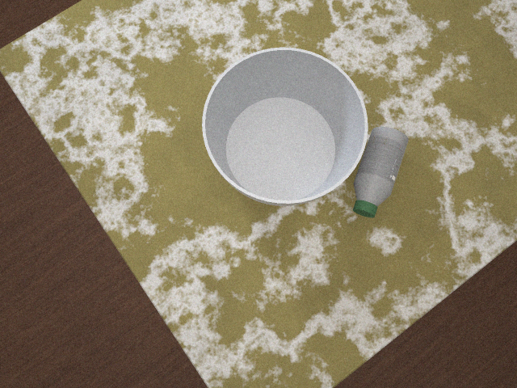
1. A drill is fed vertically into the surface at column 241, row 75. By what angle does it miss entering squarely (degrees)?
81°.
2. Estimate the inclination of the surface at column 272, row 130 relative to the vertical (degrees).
90°.
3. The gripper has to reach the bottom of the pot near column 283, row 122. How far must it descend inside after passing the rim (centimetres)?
9.8 cm.
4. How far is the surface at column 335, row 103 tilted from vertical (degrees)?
12°.
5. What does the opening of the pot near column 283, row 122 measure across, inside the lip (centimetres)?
19.5 cm.
